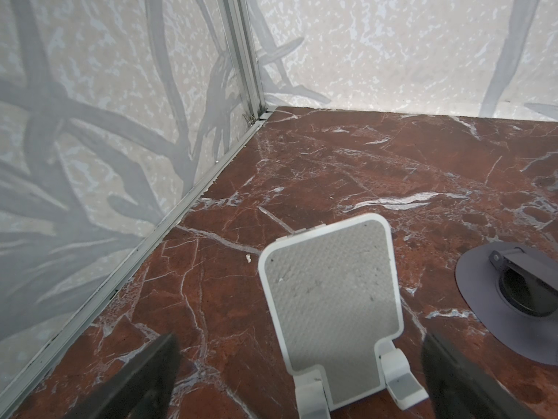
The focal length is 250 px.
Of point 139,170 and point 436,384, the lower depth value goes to point 436,384.
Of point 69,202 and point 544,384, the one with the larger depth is point 69,202.
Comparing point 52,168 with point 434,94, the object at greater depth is point 434,94.
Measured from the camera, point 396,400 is 125 millimeters away.
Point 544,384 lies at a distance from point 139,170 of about 404 millimeters.
